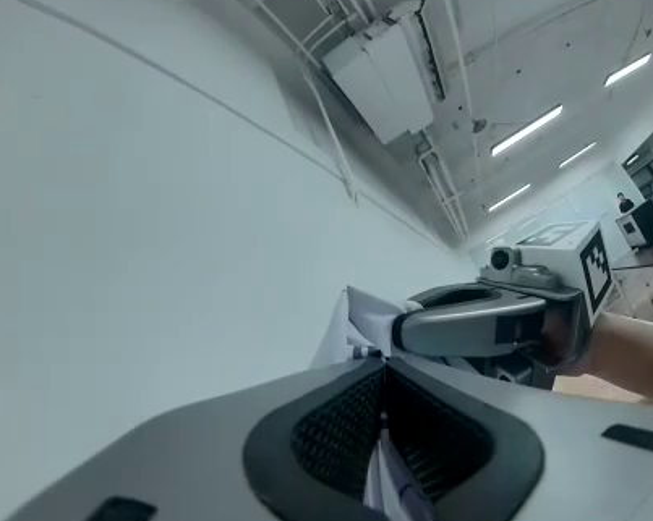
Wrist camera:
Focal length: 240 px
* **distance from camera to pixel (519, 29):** 1.4 m
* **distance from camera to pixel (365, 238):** 1.0 m
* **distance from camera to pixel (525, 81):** 2.1 m
